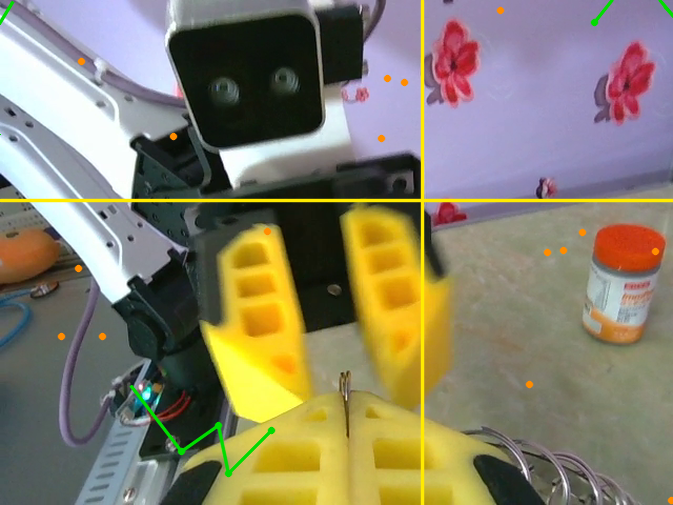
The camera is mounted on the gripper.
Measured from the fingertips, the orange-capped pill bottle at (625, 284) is 36.2 cm away.
